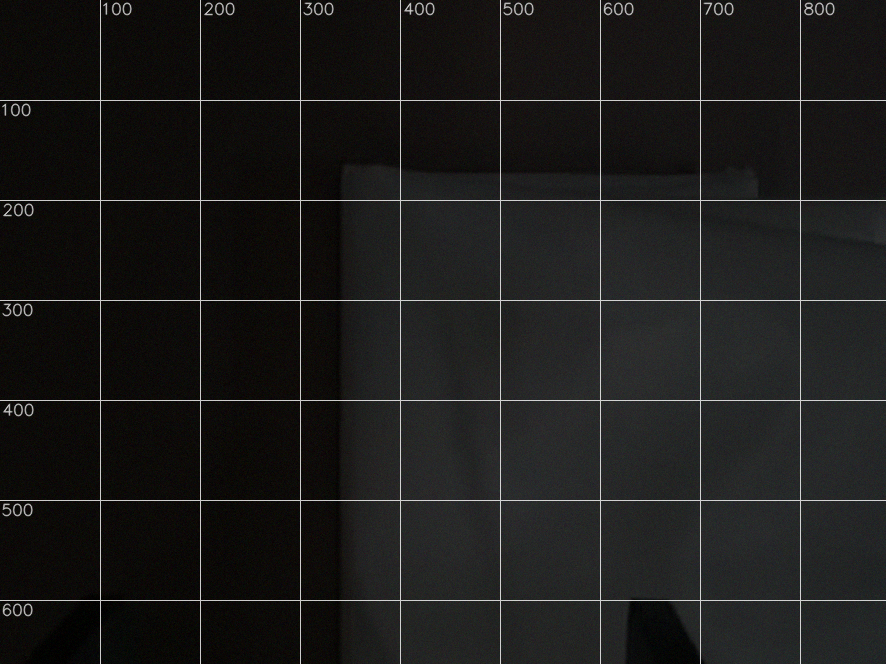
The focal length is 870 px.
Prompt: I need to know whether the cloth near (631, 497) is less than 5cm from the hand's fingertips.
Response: no

